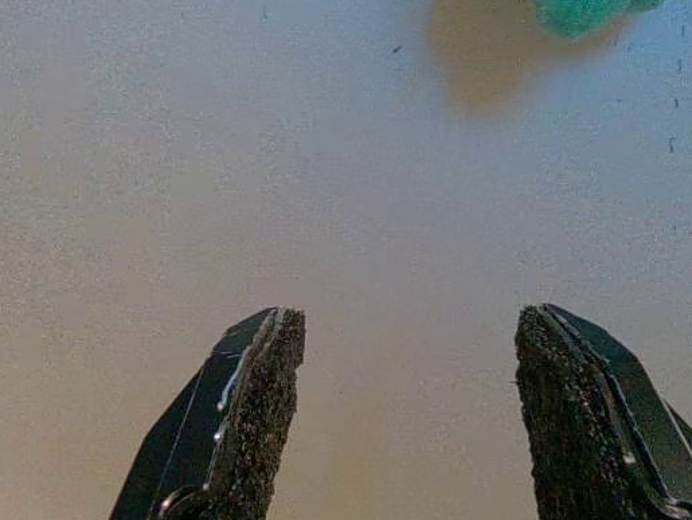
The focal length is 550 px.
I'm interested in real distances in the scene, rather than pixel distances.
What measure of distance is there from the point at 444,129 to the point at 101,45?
0.416 ft

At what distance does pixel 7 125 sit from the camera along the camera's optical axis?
0.700 feet

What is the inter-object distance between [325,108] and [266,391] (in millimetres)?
130

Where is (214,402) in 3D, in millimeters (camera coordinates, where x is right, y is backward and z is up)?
(-19, -78, -20)

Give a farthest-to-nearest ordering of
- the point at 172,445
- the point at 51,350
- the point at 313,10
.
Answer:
the point at 51,350 > the point at 313,10 > the point at 172,445

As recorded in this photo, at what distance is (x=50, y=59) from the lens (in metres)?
0.20

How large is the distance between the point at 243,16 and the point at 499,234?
0.12 meters

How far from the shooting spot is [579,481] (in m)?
0.08

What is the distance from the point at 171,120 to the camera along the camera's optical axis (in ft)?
0.67

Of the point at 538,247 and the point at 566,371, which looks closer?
the point at 566,371

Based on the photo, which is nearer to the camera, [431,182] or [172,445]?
[172,445]

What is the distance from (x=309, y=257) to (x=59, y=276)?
0.12 m

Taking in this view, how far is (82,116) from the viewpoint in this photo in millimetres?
209

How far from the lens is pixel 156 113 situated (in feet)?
0.67

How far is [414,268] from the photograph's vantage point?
8.60 inches

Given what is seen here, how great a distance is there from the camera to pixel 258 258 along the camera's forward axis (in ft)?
0.74

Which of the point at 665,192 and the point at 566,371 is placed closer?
the point at 566,371

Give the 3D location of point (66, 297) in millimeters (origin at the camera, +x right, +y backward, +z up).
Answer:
(-127, -248, -17)

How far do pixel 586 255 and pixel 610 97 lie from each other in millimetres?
60

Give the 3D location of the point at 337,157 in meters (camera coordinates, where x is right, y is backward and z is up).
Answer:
(-0.003, -0.204, 0.038)

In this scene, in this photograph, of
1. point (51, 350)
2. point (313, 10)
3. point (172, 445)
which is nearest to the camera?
point (172, 445)

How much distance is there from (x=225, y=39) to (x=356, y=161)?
0.06m

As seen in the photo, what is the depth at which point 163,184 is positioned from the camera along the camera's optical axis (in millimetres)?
217
